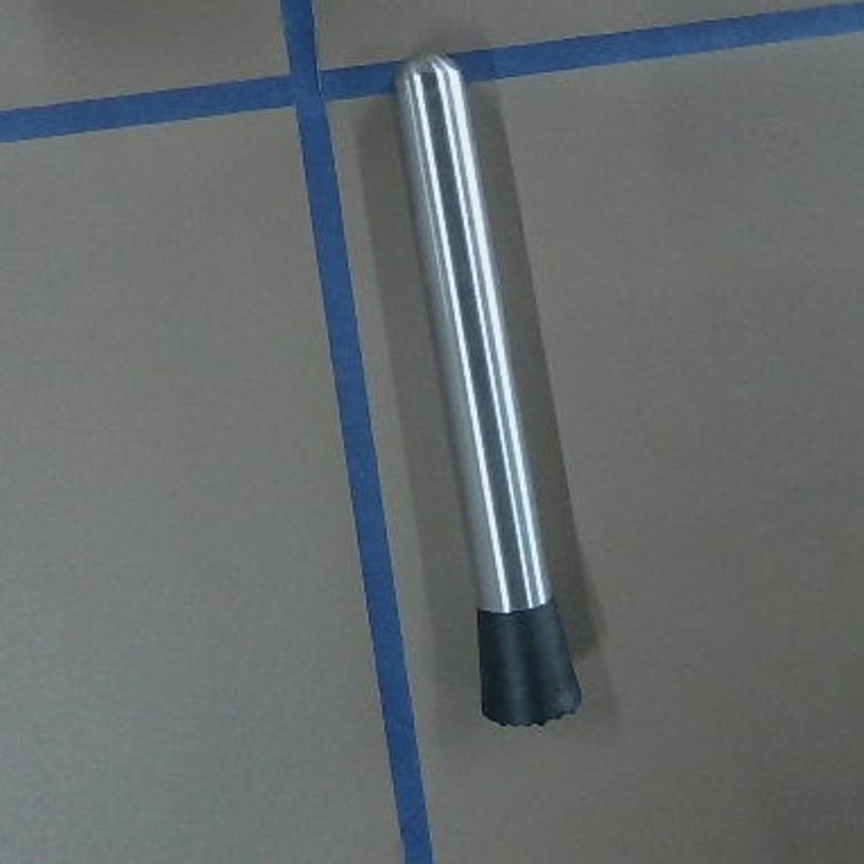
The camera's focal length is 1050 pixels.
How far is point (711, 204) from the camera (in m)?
0.35
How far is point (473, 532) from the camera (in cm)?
33.5
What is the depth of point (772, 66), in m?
0.35
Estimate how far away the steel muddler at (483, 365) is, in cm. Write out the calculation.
Physical size: about 21.1 cm
Edge pixels: (440, 57), (534, 725)
Size in the image = sqrt((534 - 440)^2 + (725 - 57)^2) = 675 px
Distance = focal length * physical size / size in the image = 1050 * 21.1 / 675 = 32.8 cm
